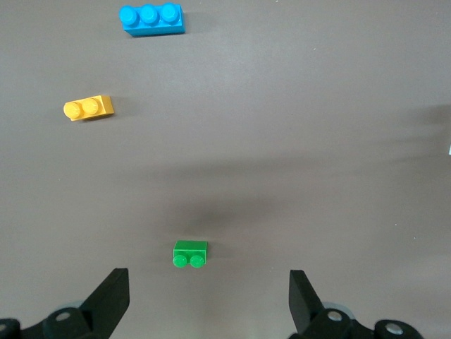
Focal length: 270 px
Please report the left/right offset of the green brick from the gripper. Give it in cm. 6.1 to the left
